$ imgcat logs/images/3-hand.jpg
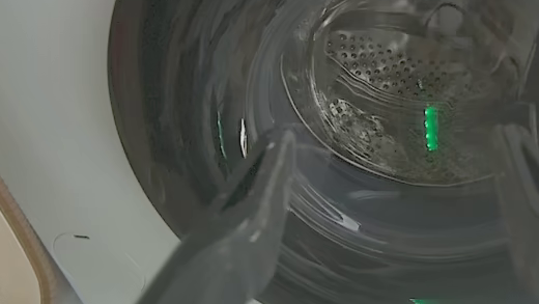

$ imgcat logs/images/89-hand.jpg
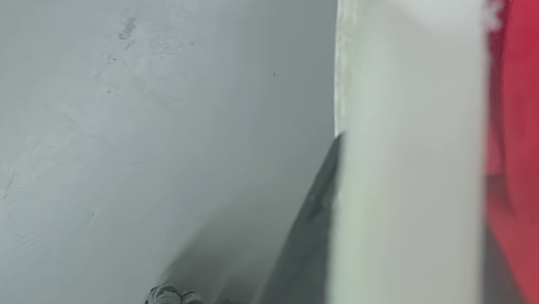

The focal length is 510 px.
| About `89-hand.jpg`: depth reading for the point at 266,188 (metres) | 0.479 |
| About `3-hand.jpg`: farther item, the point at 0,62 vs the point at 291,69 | point at 0,62 |
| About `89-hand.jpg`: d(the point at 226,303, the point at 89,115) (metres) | 0.200 |
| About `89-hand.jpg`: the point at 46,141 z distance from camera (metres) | 0.459 |
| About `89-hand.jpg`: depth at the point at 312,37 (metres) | 0.429 |
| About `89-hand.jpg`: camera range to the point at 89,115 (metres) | 0.453 |
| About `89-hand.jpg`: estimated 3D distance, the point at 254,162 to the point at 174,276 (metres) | 0.126 |
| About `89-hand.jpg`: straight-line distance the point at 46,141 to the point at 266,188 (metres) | 0.177 |
